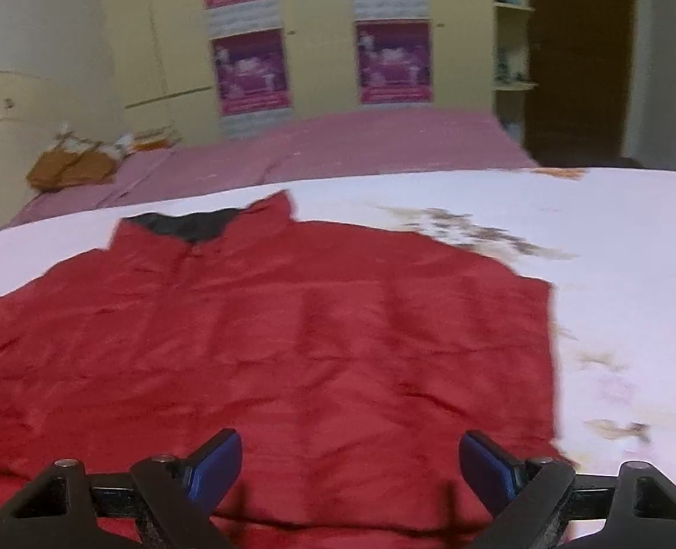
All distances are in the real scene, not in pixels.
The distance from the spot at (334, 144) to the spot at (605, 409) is 1431 mm.
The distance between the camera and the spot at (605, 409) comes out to 211 mm.
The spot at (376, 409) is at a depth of 209 mm.
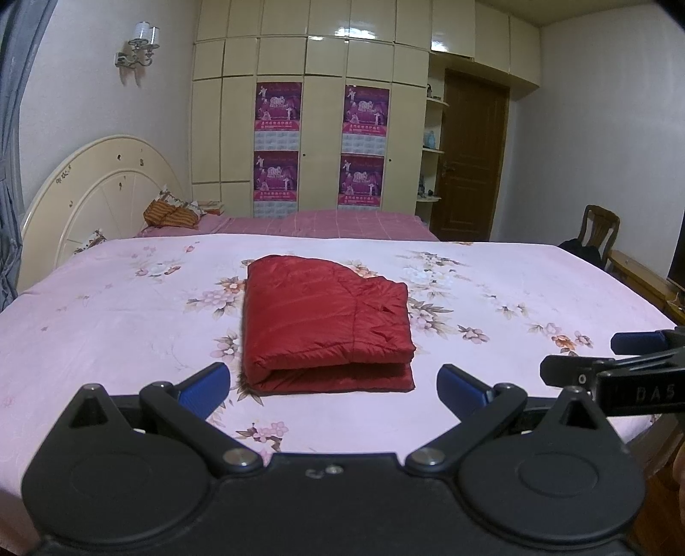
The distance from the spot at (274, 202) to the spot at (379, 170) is 992 mm.
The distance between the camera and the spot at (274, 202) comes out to 2768 mm.
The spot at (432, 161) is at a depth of 3125 mm.
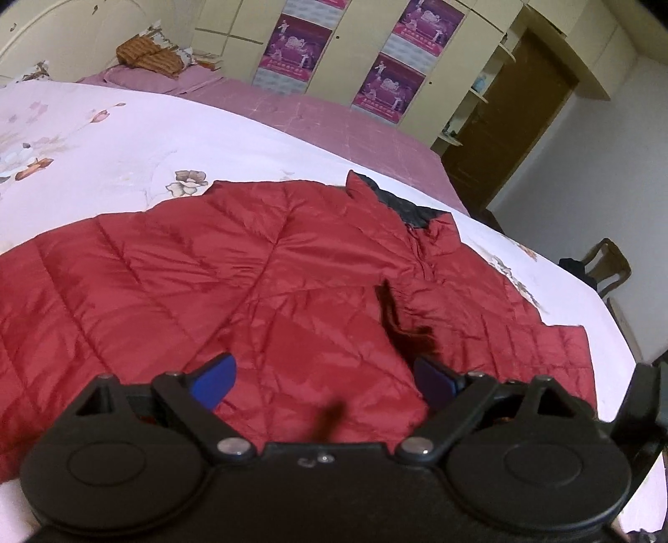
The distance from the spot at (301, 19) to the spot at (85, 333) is 2357 mm.
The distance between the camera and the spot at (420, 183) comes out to 1426 mm.
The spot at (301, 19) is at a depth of 1564 mm.
